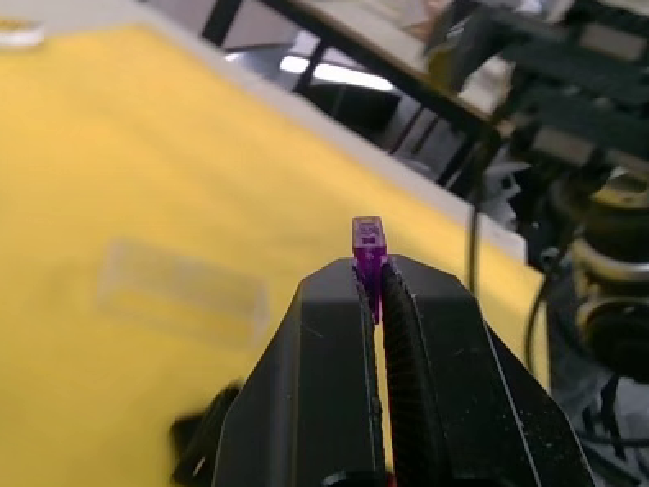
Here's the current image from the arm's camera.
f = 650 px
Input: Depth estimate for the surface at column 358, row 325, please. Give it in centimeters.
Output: 7.4
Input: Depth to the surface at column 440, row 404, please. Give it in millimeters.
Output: 64
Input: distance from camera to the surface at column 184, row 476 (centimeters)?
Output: 26.3
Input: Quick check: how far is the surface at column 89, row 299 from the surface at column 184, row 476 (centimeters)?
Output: 11.2
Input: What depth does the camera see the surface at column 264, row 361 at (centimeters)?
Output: 7.4
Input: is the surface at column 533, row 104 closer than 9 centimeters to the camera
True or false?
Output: false
